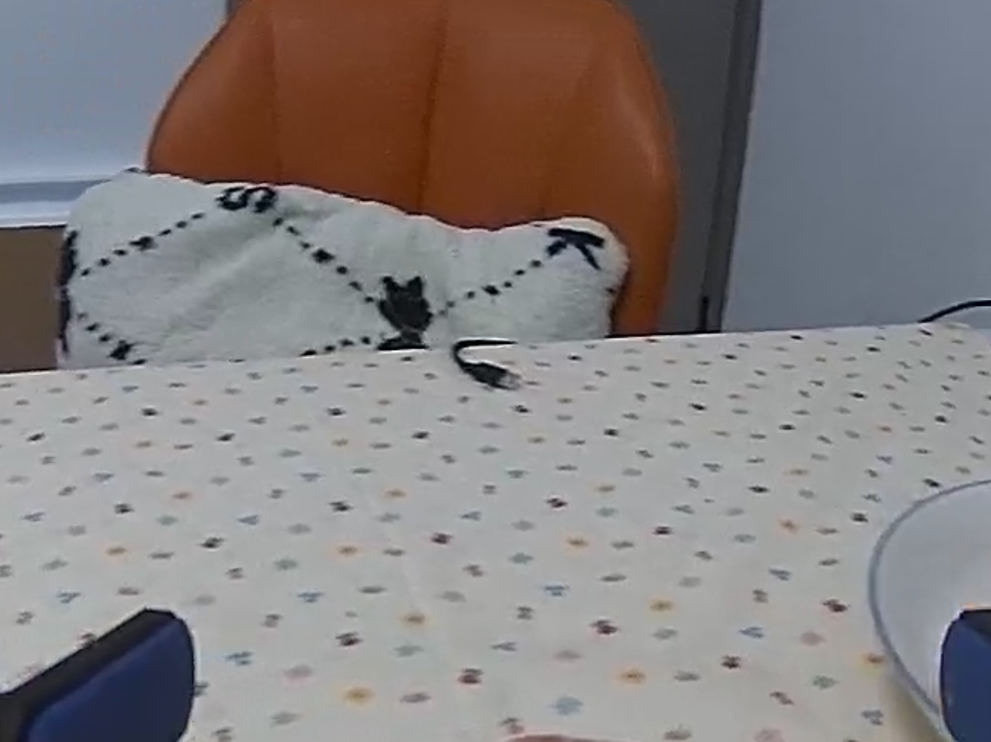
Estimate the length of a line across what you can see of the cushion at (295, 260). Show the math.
True size ~ 47.8 cm
Edges: (62, 272), (620, 245)
Size in the image = sqrt((620 - 62)**2 + (272 - 245)**2) = 559 px
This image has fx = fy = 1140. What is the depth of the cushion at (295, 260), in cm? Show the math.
Depth = focal length * true size / size in the image = 1140 * 47.8 / 559 = 97.5 cm
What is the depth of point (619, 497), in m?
0.484
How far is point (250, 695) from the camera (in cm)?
34.4
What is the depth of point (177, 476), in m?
0.464
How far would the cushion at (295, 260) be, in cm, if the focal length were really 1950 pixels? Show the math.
Depth = focal length * true size / size in the image = 1950 * 47.8 / 559 = 166.7 cm
